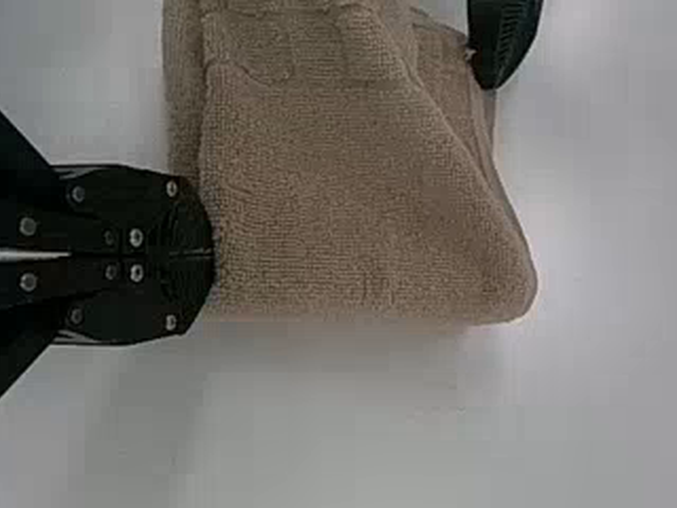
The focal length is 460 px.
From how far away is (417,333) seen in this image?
0.251 meters

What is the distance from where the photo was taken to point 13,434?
7.02 inches

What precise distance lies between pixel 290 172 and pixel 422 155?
0.203ft

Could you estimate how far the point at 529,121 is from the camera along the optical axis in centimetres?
34.4

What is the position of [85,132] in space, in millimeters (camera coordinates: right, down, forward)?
(-117, -57, 221)

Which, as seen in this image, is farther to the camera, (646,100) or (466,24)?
(646,100)

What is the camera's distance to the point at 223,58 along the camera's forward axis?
0.692 feet

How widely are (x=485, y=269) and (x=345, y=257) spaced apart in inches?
2.80

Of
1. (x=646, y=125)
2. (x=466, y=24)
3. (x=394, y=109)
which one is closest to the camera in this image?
(x=394, y=109)

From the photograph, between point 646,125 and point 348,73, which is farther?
point 646,125

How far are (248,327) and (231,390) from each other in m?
0.030

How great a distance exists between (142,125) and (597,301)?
0.306 metres

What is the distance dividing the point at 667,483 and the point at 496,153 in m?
0.248

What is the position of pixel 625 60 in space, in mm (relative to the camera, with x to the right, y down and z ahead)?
(280, -189, 426)

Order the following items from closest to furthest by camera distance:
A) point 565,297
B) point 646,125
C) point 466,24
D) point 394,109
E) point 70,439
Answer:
point 70,439, point 394,109, point 565,297, point 466,24, point 646,125

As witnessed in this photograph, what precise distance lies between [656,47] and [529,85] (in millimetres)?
222

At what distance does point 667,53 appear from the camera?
461 mm

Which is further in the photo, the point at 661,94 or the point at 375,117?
the point at 661,94

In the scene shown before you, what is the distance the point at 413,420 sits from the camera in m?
0.235

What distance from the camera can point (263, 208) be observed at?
0.201 meters

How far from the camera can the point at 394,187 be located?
0.715 feet

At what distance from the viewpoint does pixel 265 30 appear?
214mm

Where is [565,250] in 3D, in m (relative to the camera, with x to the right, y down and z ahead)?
(0.162, -0.002, 0.315)
